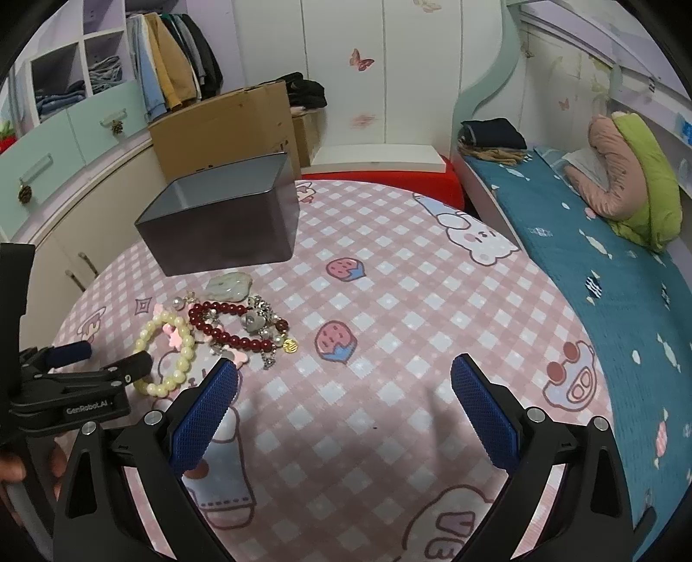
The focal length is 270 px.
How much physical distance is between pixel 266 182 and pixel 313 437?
0.245m

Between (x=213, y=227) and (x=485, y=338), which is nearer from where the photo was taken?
(x=485, y=338)

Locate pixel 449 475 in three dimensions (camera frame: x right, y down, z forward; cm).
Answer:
(5.7, 9.8, 10.6)

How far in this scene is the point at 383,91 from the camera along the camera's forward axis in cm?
111.0

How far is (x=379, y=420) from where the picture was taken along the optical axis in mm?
133

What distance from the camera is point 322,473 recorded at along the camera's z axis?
0.115 meters

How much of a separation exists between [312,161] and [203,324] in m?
1.213

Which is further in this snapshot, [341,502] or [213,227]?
[213,227]

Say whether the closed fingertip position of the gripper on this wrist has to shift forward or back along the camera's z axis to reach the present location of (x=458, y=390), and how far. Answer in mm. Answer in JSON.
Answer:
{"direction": "back", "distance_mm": 27}

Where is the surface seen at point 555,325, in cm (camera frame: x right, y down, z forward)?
(16.4, 2.9, 15.5)

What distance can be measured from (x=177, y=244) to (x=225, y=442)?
170mm

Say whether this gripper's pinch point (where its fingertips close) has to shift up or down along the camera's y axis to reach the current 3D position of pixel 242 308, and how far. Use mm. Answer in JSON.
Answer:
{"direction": "up", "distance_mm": 21}

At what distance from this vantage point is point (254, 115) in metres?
0.638

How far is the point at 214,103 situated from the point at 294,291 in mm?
751

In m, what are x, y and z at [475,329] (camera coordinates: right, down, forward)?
(0.091, 0.029, 0.165)

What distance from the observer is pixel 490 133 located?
974 millimetres

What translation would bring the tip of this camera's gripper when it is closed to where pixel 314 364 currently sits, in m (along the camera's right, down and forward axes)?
(-0.018, 0.011, 0.032)

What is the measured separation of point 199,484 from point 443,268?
234 millimetres

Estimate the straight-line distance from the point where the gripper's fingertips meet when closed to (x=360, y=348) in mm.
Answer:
38

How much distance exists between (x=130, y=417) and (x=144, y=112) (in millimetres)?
1151

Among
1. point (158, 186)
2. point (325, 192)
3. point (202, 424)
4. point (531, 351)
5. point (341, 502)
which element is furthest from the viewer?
point (158, 186)

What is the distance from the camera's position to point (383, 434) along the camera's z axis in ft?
0.418

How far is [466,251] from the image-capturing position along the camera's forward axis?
0.217 m

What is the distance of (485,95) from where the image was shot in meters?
0.988

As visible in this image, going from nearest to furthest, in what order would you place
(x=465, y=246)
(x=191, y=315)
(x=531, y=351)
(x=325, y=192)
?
1. (x=531, y=351)
2. (x=191, y=315)
3. (x=465, y=246)
4. (x=325, y=192)

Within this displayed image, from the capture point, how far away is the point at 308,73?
1053 mm

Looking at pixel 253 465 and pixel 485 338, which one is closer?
pixel 253 465
